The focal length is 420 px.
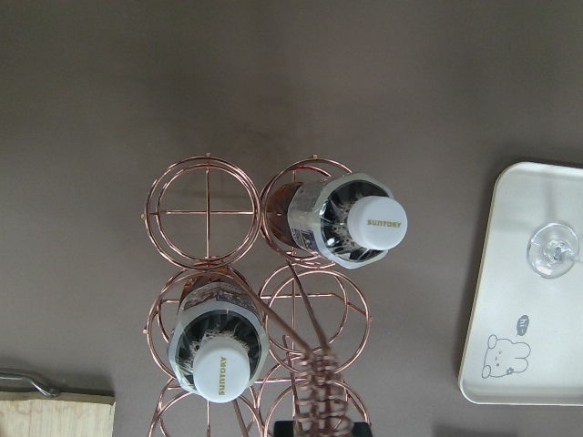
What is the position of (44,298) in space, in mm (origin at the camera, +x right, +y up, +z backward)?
(-265, -83, -452)

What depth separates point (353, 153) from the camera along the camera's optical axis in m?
0.472

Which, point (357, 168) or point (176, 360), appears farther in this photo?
point (357, 168)

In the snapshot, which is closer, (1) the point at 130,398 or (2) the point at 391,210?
(2) the point at 391,210

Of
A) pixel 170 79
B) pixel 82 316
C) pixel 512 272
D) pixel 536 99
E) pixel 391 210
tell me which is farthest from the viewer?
pixel 512 272

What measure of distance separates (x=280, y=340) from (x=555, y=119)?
0.416 metres

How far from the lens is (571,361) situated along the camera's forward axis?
0.561m

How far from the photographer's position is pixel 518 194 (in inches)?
19.99

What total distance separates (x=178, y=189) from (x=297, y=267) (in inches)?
6.22

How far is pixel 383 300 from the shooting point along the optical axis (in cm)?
50.9

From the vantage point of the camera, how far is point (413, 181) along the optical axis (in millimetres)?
488

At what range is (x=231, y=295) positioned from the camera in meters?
0.306

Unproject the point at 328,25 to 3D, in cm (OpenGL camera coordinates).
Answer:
(3.8, 20.5, -44.5)

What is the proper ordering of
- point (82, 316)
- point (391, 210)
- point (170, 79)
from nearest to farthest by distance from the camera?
point (391, 210) → point (170, 79) → point (82, 316)

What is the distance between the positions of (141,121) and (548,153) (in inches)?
18.38

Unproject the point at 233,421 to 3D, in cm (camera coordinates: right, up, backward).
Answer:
(-7.0, -24.1, -50.8)

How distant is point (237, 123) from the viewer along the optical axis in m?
0.449

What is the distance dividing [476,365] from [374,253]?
1.183ft

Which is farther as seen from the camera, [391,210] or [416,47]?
[416,47]

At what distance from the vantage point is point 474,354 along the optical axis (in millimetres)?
538

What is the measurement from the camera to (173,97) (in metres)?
0.436

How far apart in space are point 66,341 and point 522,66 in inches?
23.49

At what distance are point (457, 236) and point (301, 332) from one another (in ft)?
0.721
